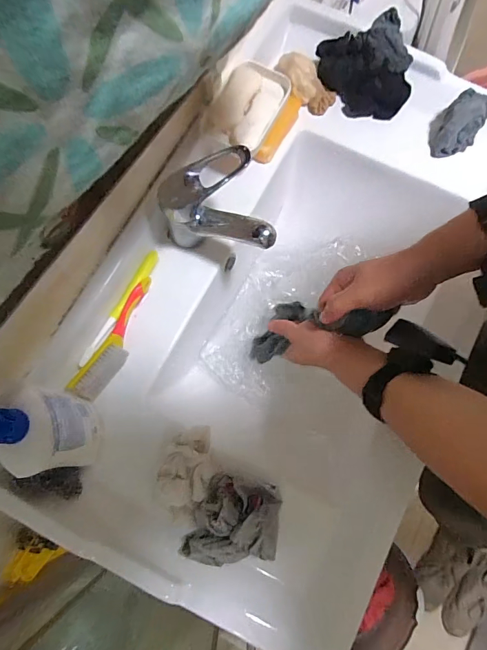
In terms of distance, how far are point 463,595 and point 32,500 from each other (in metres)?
1.288

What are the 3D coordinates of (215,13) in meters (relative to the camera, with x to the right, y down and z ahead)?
(-0.009, -0.104, 0.139)

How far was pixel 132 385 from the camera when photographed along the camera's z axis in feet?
1.689

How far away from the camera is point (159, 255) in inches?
21.27

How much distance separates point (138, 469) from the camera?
467 millimetres

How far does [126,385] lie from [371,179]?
1.623ft

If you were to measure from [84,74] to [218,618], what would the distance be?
48.6 cm

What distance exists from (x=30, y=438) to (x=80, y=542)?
0.143 metres

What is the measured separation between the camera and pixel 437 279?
1.382 ft

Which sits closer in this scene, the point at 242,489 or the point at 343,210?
the point at 242,489

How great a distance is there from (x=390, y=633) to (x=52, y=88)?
1.335m

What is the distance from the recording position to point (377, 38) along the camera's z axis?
0.568 meters

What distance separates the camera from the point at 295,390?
0.599 meters

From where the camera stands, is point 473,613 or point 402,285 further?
point 473,613

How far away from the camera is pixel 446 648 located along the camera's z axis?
1134 millimetres

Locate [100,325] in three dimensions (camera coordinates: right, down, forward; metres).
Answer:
(-0.189, 0.003, 0.512)

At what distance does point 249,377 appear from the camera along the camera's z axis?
0.606m

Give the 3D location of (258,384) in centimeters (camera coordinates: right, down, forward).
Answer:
(2.5, 9.7, 60.2)

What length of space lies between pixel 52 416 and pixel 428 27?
99.7 centimetres

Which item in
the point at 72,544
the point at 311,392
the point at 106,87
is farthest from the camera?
the point at 311,392

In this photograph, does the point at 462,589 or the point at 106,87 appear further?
the point at 462,589

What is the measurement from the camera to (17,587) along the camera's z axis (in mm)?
617

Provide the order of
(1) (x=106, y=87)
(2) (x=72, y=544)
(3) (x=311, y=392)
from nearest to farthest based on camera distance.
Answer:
(1) (x=106, y=87)
(2) (x=72, y=544)
(3) (x=311, y=392)
